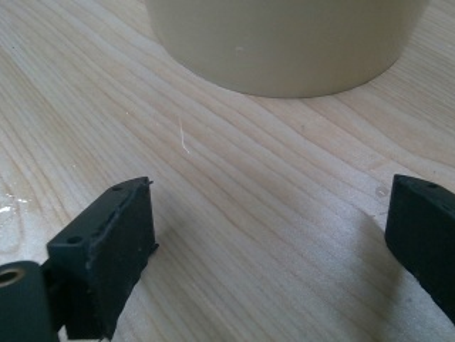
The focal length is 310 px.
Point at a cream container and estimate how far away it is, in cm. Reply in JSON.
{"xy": [285, 43], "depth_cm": 11.0}
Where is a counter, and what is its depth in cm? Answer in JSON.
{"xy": [263, 177], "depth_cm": 11.3}
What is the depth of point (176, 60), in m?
0.14
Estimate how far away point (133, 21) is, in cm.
15.7
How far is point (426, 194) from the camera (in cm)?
7.3
